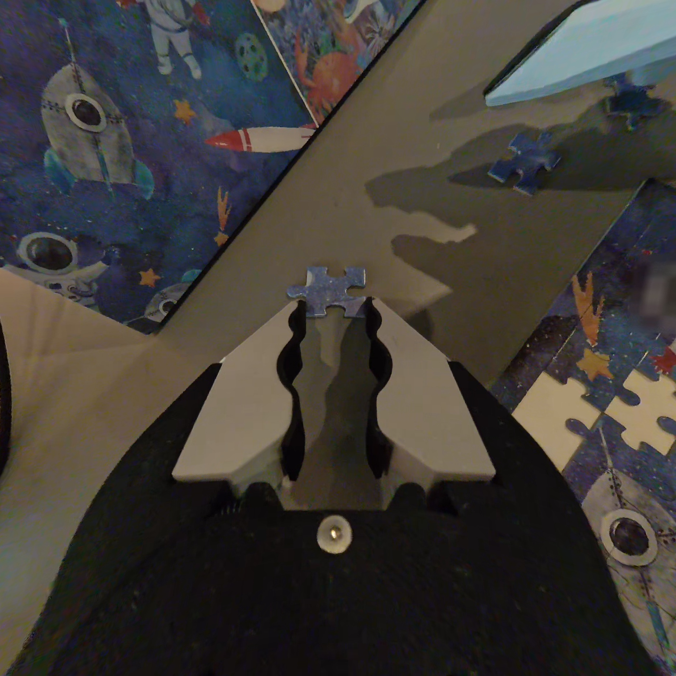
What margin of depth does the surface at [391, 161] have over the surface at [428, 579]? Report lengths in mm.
123mm

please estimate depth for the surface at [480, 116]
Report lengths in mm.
170mm

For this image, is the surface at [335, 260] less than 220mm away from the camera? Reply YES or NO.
YES

